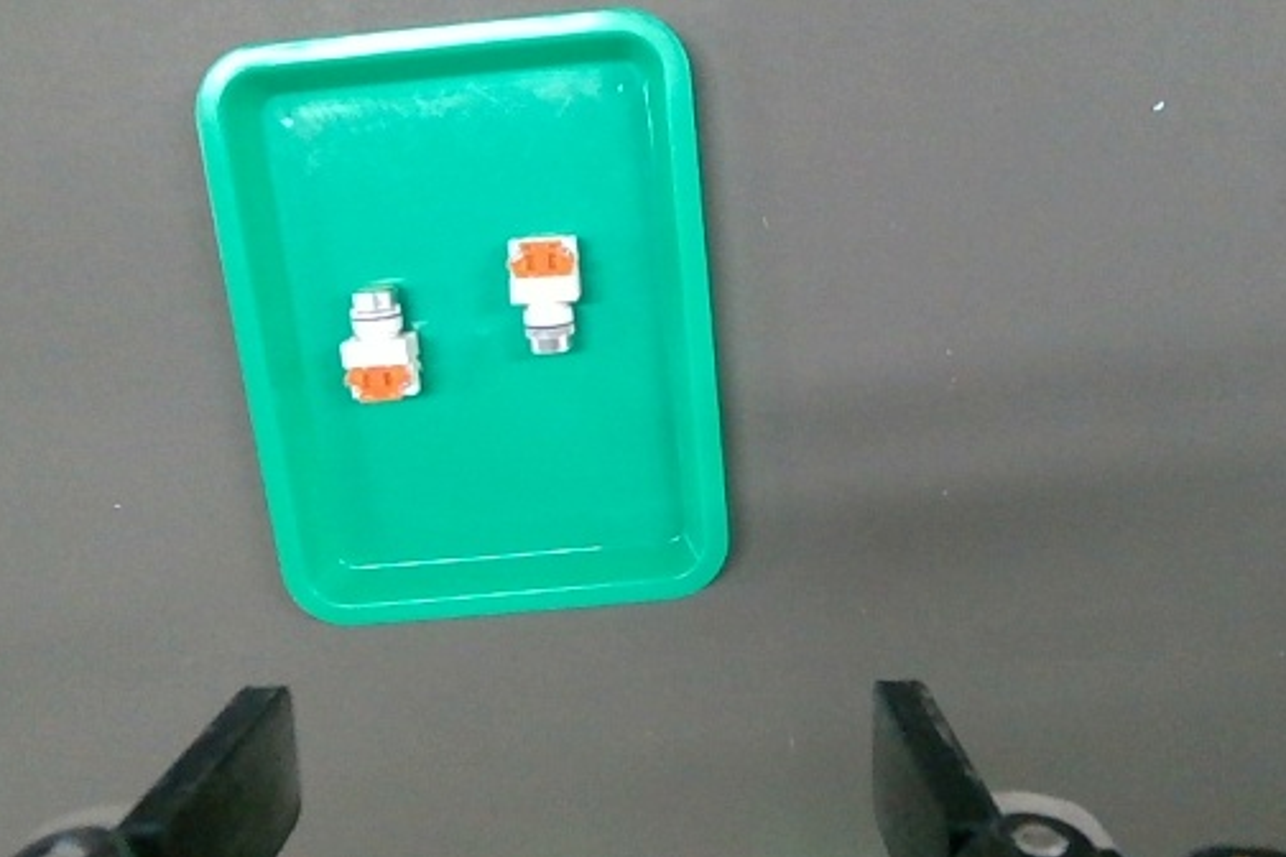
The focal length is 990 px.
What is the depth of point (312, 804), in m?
0.649
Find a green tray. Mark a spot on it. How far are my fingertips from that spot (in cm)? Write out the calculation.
Where the fingertips would meet: pixel (588, 749), depth ≈ 16.4 cm
Green tray: pixel (378, 159), depth ≈ 55.4 cm
Ahead = object depth - fingertip depth = 55.4 - 16.4 = 39.0 cm
Right of the fingertips ≈ -14.2 cm
Down from the fingertips ≈ -18.4 cm
Straight-line distance = √(ahead² + right² + down²) = √(39.0² + (-14.2)² + (-18.4)²) = 45.4 cm
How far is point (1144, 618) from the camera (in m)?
0.616
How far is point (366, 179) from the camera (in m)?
0.557
